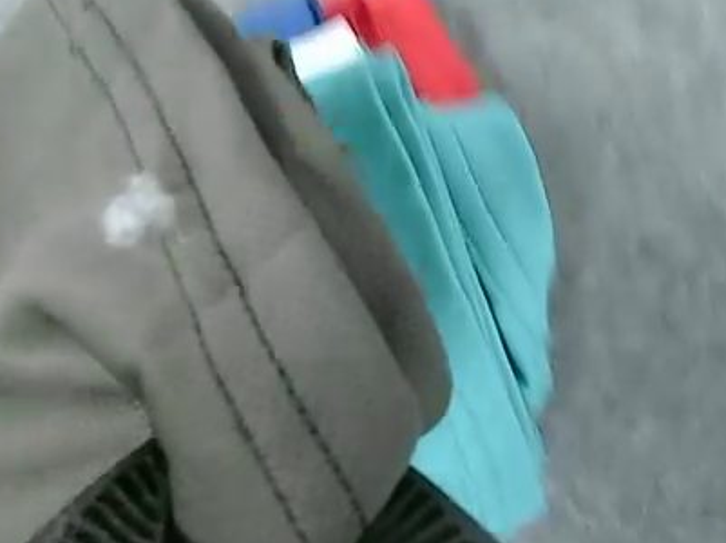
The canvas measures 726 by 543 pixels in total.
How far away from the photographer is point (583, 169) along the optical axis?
0.271 meters

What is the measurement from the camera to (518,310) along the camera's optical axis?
21.5 centimetres

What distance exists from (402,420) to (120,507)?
0.039 metres

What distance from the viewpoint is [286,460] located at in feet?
0.346

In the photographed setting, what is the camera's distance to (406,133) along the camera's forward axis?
20.0 cm

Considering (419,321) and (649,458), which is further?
(649,458)

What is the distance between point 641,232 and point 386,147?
10.9cm

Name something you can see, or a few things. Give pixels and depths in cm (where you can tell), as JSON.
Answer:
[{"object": "red shirt", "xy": [406, 42]}, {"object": "white shirt", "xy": [330, 47]}, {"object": "teal shirt", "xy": [478, 295], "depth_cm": 20.6}]

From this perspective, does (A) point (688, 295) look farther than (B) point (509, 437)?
Yes

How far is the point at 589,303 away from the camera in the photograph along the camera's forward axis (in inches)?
10.55

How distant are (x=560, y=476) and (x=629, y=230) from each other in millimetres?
82

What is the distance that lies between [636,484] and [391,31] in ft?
0.530

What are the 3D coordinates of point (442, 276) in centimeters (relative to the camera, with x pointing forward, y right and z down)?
(20.0, 1.9, 0.1)

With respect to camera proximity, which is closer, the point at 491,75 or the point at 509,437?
the point at 509,437

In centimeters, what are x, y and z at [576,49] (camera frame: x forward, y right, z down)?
(27.3, 6.8, -7.1)

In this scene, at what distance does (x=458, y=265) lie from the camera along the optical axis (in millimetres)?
204

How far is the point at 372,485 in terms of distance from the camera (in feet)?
0.352

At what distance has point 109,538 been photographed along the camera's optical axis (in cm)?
9.6
